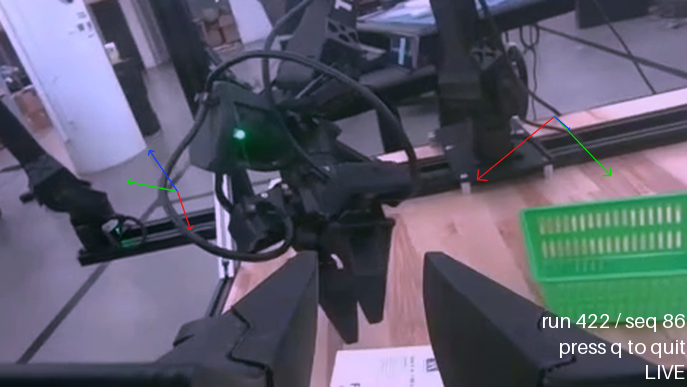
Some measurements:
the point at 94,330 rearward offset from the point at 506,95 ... 153.3 centimetres
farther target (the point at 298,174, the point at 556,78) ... the point at 556,78
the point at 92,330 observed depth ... 214.0 centimetres
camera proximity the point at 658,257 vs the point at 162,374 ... the point at 162,374
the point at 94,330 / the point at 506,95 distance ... 217.8 centimetres
